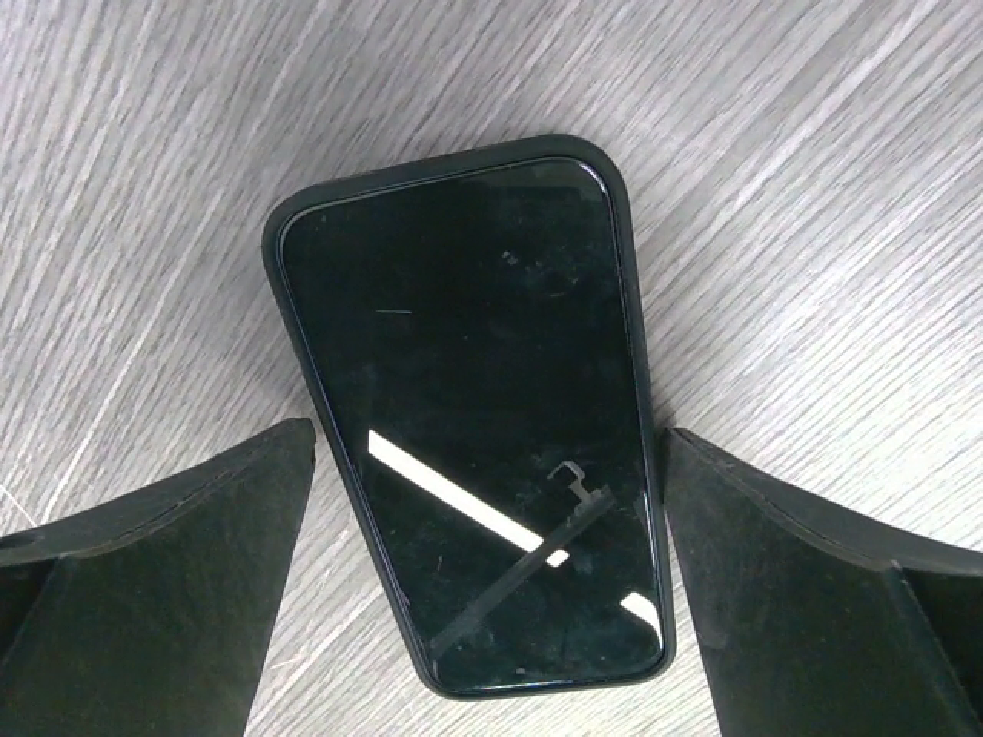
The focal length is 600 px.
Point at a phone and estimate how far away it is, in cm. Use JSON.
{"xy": [455, 290], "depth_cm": 12.9}
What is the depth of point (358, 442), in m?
0.15
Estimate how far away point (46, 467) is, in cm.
16.7
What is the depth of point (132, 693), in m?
0.08
